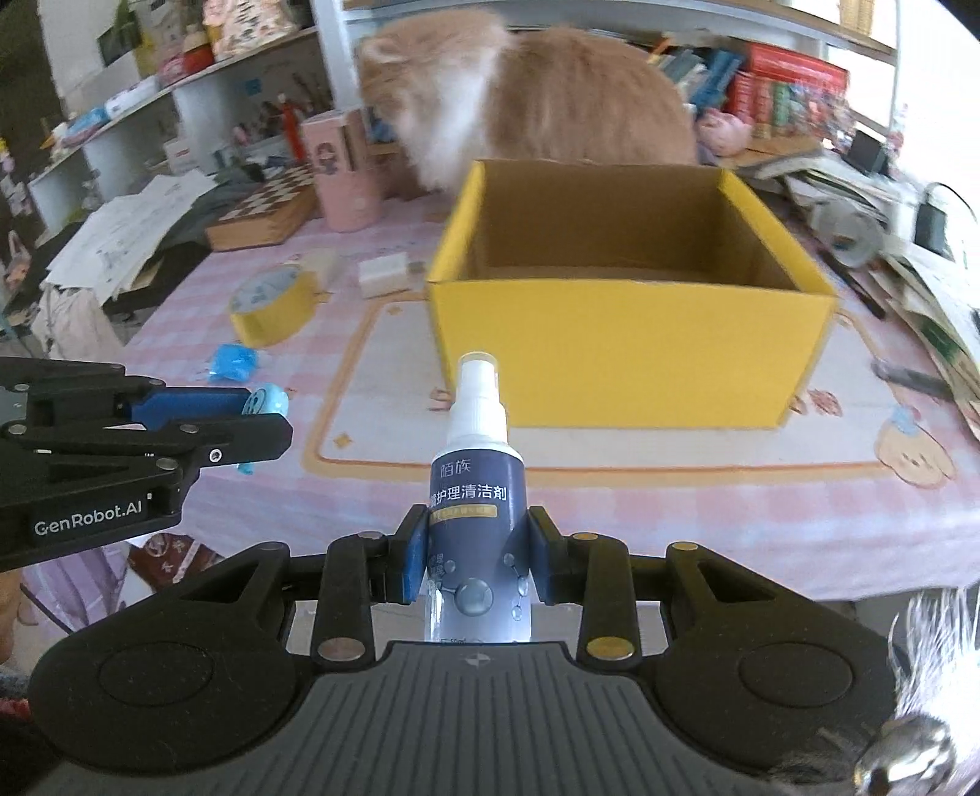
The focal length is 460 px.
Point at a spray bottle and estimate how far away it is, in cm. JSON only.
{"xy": [478, 484], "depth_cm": 12.7}
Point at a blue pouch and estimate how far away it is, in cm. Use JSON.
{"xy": [233, 362], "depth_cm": 37.8}
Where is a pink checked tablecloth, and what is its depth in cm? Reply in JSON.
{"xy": [674, 490], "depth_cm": 26.9}
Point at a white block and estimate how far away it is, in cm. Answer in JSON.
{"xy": [384, 273], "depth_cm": 43.2}
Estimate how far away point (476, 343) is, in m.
0.26
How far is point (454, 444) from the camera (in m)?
0.14
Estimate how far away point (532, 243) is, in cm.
43.2
